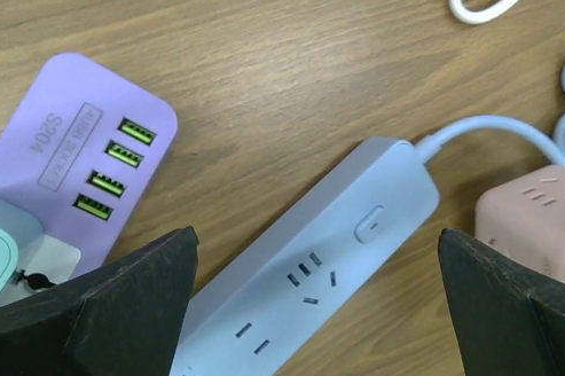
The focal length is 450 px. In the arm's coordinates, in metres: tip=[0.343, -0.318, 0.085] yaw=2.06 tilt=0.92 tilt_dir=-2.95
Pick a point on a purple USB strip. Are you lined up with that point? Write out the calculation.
Purple USB strip: pixel (70, 143)
Spot straight below the gripper: (276, 221)
Gap right in the image ≈ -0.078 m
Gap up in the image ≈ 0.032 m
Image right, in the arm's axes = (cos(yaw), sin(yaw)) = (cos(2.06), sin(2.06)) = (-0.470, 0.883)
Image up, in the arm's axes = (-sin(yaw), cos(yaw)) = (-0.883, -0.470)
Move = gap right × image right + gap up × image up = -0.078 × (-0.470, 0.883) + 0.032 × (-0.883, -0.470) = (0.008, -0.084) m
Goal = tip + move = (0.343, -0.318) + (0.008, -0.084) = (0.351, -0.402) m
Distance to move = √(0.008² + (-0.084)²) = 0.084 m
Lined up (within 0.02 m)? 0.084 ≥ 0.02, so no
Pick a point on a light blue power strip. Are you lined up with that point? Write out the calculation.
Light blue power strip: pixel (310, 297)
Spot straight below the gripper: (276, 221)
Gap right in the image ≈ 0.011 m
Gap up in the image ≈ -0.033 m
Image right, in the arm's axes = (cos(yaw), sin(yaw)) = (cos(2.06), sin(2.06)) = (-0.470, 0.883)
Image up, in the arm's axes = (-sin(yaw), cos(yaw)) = (-0.883, -0.470)
Move = gap right × image right + gap up × image up = 0.011 × (-0.470, 0.883) + (-0.033) × (-0.883, -0.470) = (0.024, 0.025) m
Goal = tip + move = (0.343, -0.318) + (0.024, 0.025) = (0.367, -0.293) m
Distance to move = √(0.024² + 0.025²) = 0.035 m
Lined up (within 0.02 m)? 0.035 ≥ 0.02, so no
